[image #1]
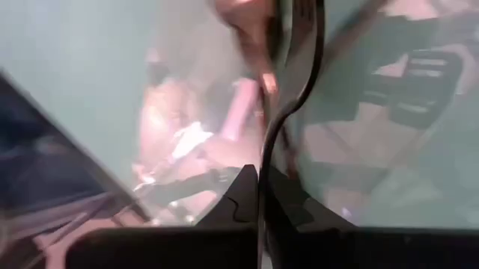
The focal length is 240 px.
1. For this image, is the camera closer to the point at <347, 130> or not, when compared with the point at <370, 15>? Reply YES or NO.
NO
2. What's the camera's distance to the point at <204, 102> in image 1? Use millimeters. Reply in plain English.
From the lens, the point at <204, 102> in image 1 is about 148 millimetres away.
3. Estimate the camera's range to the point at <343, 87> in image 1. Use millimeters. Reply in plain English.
The point at <343, 87> in image 1 has a depth from the camera of 115 millimetres.
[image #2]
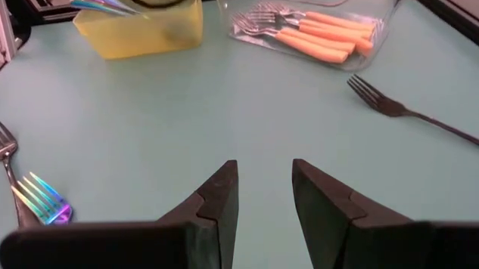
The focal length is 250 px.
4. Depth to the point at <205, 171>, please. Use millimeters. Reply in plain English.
The point at <205, 171> has a depth from the camera of 249 millimetres.
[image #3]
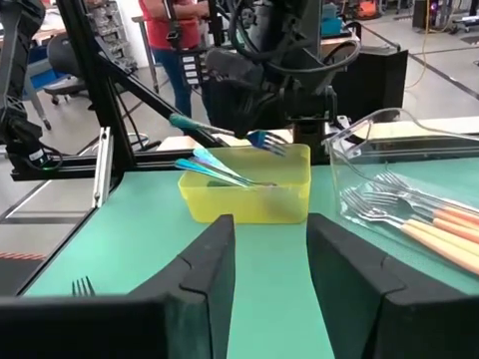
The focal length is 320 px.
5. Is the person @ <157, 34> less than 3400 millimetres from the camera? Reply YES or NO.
YES
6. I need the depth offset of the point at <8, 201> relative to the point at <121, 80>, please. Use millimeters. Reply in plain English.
Relative to the point at <121, 80>, the point at <8, 201> is further back by 1746 millimetres.
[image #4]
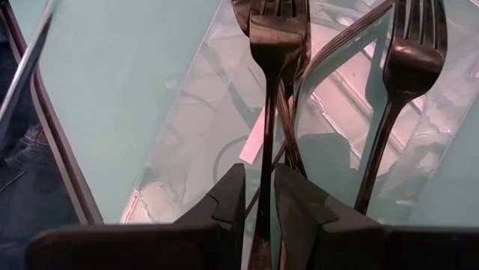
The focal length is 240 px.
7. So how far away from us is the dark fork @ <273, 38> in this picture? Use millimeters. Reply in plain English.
The z-distance from the camera to the dark fork @ <273, 38> is 109 millimetres.
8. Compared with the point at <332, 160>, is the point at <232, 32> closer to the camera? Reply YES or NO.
NO
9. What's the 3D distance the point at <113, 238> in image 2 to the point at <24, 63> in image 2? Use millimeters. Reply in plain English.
The point at <113, 238> in image 2 and the point at <24, 63> in image 2 are 541 millimetres apart.
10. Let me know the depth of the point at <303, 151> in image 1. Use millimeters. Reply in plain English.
From the lens, the point at <303, 151> in image 1 is about 138 millimetres away.
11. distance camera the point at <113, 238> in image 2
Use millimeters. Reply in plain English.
Relative to the camera, the point at <113, 238> in image 2 sits at a depth of 34 millimetres.
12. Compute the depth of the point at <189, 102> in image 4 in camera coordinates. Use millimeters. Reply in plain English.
Measured from the camera, the point at <189, 102> in image 4 is 163 millimetres away.
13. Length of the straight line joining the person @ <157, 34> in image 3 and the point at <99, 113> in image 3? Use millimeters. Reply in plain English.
The person @ <157, 34> in image 3 and the point at <99, 113> in image 3 are 1603 millimetres apart.
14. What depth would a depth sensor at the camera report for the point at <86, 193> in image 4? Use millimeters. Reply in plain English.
The point at <86, 193> in image 4 has a depth from the camera of 187 millimetres.
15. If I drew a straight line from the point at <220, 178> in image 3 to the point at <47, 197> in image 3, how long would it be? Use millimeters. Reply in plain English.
The point at <220, 178> in image 3 and the point at <47, 197> in image 3 sit about 2292 millimetres from each other.
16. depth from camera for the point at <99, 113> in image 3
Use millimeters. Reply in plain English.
In camera coordinates, the point at <99, 113> in image 3 has a depth of 579 millimetres.
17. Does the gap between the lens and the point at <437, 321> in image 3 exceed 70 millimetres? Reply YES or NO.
NO
